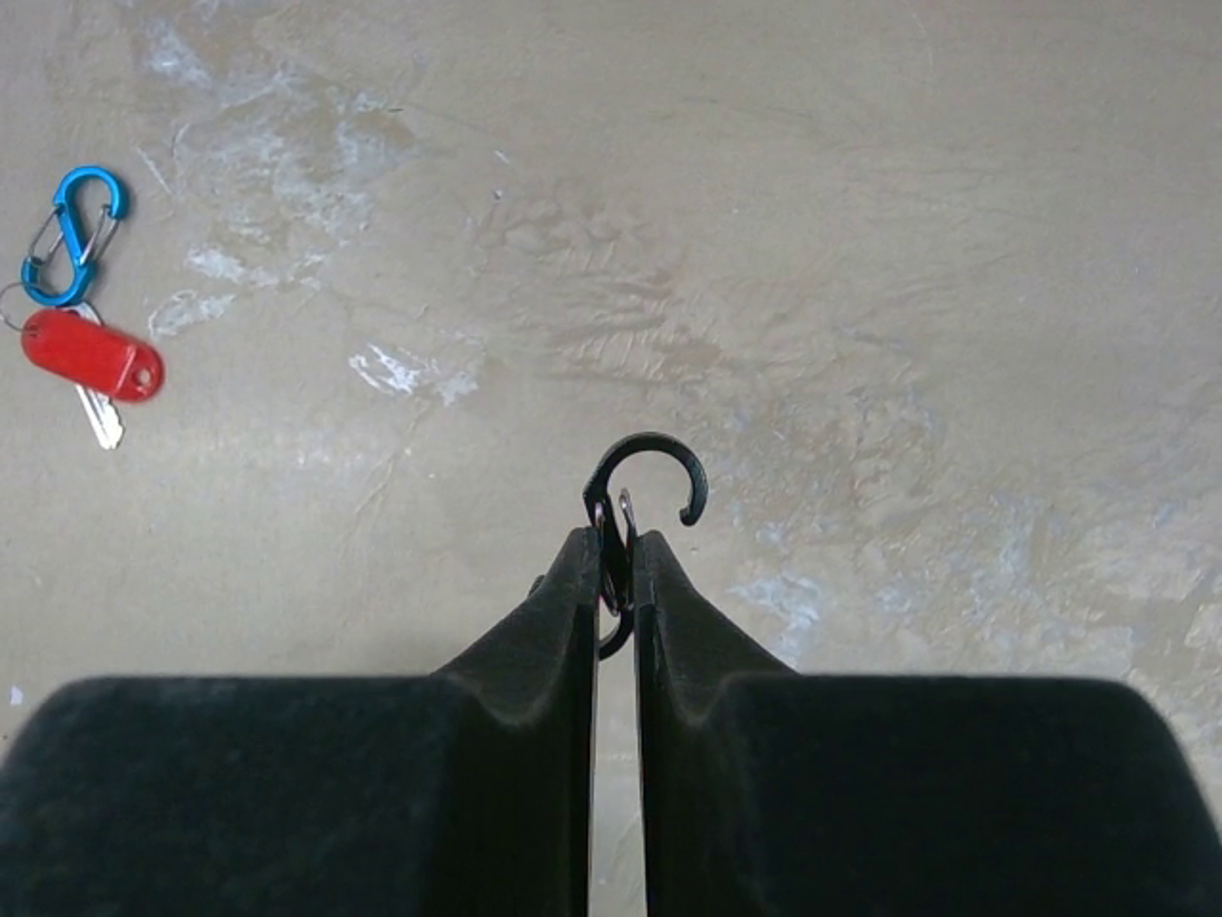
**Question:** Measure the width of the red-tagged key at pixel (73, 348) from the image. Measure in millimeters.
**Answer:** I'd estimate 22 millimeters.

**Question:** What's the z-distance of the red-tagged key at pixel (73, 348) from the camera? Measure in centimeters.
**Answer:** I'd estimate 26.0 centimeters.

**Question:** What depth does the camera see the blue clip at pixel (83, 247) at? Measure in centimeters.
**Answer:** Its depth is about 25.9 centimeters.

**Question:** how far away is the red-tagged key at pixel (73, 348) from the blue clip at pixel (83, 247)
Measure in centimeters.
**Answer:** I get 3.6 centimeters.

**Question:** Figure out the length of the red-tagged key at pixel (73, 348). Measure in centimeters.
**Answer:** About 5.1 centimeters.

